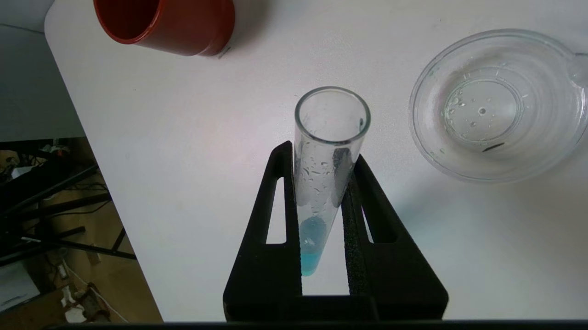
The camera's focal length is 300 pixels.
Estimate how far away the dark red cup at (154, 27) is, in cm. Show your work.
Physical span ≈ 10.7 cm
Endpoints: (103, 27), (233, 27)
Span in the image = 233 - 103 = 130 px
Distance = focal length * physical span / span in the image = 300 * 10.7 / 130 = 24.7 cm
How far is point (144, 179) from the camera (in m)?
0.375
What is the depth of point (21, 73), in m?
0.513
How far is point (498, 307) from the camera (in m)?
0.218
